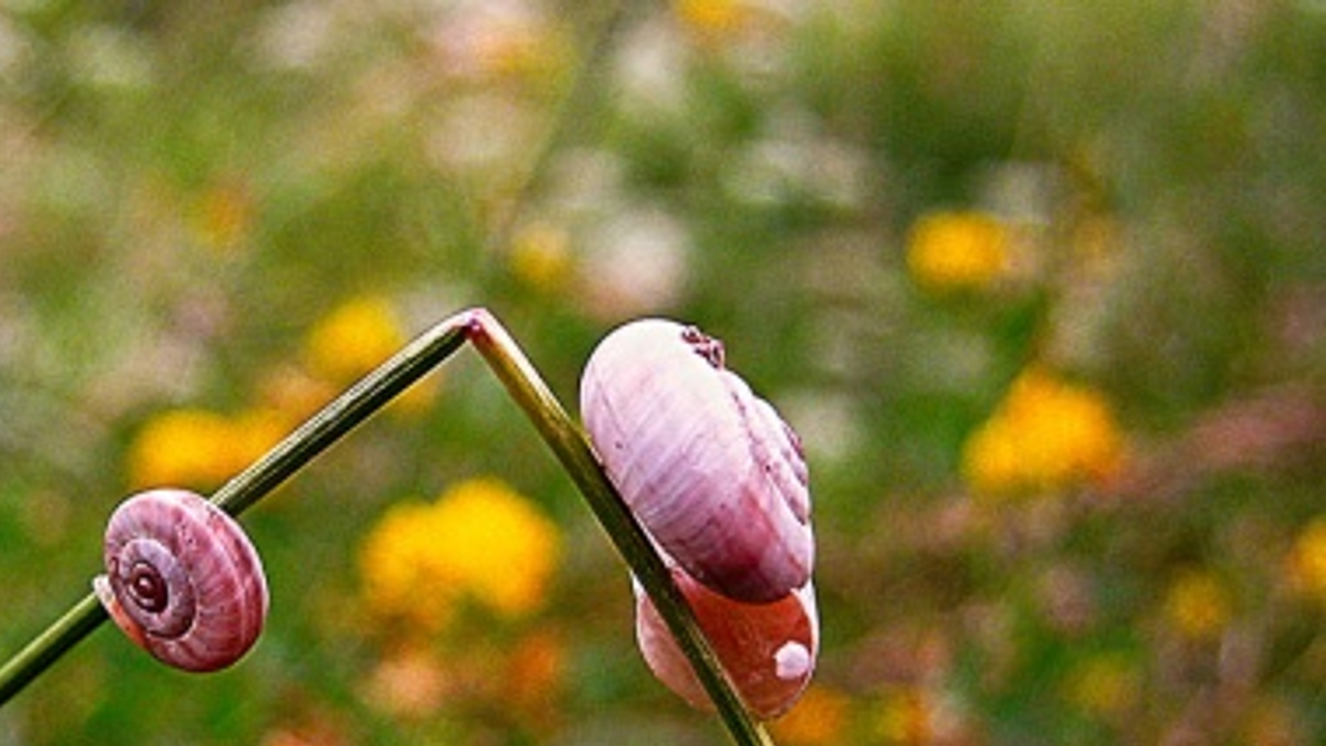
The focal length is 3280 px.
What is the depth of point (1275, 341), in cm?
40.5
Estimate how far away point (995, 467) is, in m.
0.318
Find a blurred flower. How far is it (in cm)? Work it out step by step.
Pixel: (460, 555)
Edges: (362, 576), (558, 537)
Apparent size = √((558 − 362)² + (576 − 537)²) = 200 px
Real size ≈ 1.9 cm
Distance from the camera = focal length × real size / apparent size = 3280 × 1.9 / 200 = 31.2 cm
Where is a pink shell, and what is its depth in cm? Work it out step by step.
Pixel: (701, 460)
Edges: (614, 334), (788, 590)
Apparent size = √((788 − 614)² + (590 − 334)²) = 310 px
Real size ≈ 1.5 cm
Distance from the camera = focal length × real size / apparent size = 3280 × 1.5 / 310 = 15.9 cm
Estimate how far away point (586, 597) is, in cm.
35.5
